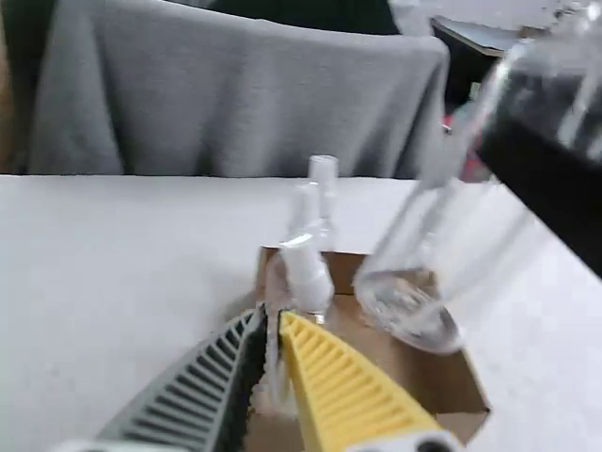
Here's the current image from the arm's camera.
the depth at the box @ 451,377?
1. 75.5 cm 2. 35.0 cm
2

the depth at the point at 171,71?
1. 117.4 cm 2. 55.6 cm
2

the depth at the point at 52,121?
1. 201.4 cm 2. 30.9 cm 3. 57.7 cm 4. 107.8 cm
3

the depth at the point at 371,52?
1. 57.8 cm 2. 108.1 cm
1

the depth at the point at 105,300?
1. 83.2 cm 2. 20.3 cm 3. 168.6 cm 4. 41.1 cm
4

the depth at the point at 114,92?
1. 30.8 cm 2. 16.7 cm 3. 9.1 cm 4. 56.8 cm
4

